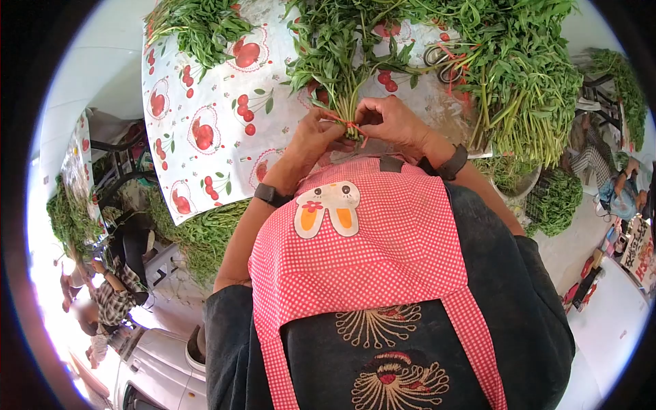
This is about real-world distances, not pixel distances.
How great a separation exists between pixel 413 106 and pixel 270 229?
14.20 inches

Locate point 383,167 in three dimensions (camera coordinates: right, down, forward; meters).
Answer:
(0.067, -0.046, 0.247)

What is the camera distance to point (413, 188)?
204 millimetres

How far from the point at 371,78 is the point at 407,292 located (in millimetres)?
381

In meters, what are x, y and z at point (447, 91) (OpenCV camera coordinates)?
(0.245, -0.242, 0.343)

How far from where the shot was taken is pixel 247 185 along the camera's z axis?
0.454 meters

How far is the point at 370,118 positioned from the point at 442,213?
0.775ft

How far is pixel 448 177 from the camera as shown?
0.914ft

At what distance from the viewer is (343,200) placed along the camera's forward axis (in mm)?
208

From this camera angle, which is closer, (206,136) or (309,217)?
(309,217)

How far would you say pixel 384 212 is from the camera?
193 millimetres

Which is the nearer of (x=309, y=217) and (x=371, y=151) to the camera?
(x=309, y=217)

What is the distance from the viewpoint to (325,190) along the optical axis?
0.719 ft

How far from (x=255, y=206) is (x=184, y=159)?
13.21 inches

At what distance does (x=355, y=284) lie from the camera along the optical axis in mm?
155

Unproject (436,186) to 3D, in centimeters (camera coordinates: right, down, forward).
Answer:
(11.1, -2.0, 19.7)

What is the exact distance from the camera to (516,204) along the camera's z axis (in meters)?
1.285

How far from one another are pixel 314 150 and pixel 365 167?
79 mm

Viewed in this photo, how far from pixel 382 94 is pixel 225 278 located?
42.2 cm

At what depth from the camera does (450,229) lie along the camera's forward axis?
160mm
